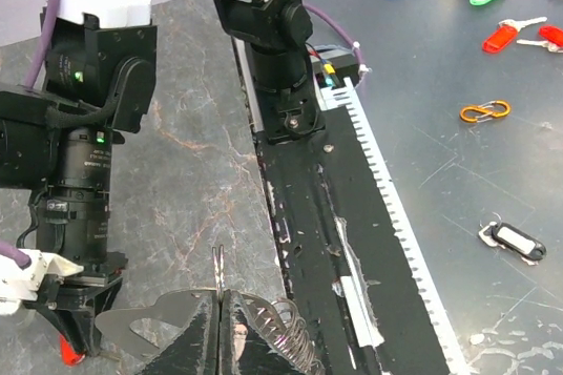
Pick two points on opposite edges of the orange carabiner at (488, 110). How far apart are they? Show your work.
True span ≈ 5.4 cm
Edge pixels: (460, 116), (509, 106)
Span in the image = √((509 - 460)² + (116 - 106)²) = 50 px
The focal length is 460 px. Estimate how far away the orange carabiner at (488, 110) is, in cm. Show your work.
Distance from the camera = focal length × true span / span in the image = 460 × 5.4 / 50 = 49.7 cm
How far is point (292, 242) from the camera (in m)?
0.461
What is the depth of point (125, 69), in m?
0.322
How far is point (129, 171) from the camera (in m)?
0.556
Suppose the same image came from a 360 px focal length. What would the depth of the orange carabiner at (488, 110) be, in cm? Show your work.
Distance from the camera = focal length × true span / span in the image = 360 × 5.4 / 50 = 38.9 cm
